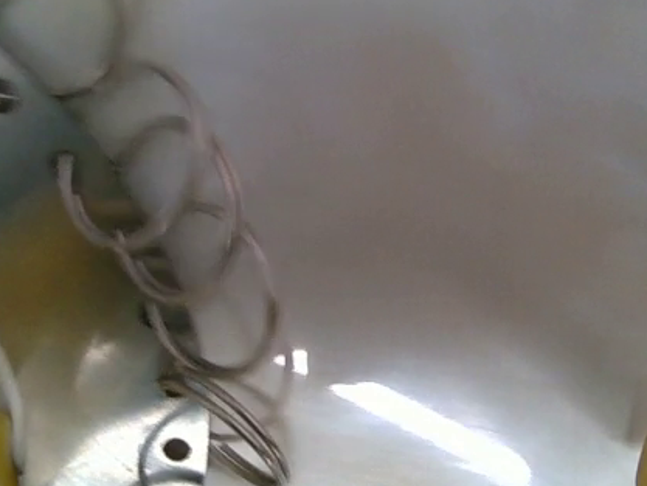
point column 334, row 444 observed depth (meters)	0.10
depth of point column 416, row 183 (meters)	0.08
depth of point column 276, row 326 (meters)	0.09
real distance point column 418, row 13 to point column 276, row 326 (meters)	0.05
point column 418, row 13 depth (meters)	0.07
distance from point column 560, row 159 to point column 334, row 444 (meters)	0.05
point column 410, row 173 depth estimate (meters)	0.08
